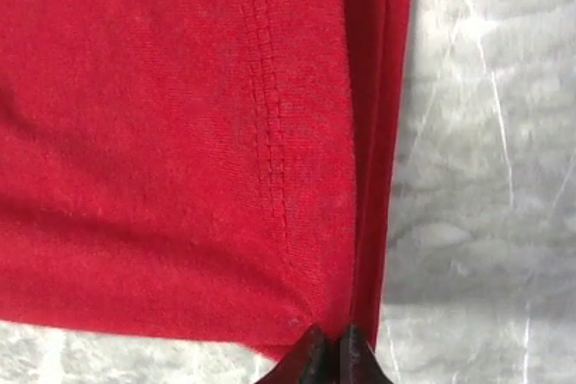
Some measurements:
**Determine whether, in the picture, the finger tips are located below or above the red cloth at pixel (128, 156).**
below

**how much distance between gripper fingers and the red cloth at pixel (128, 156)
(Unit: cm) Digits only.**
7.9

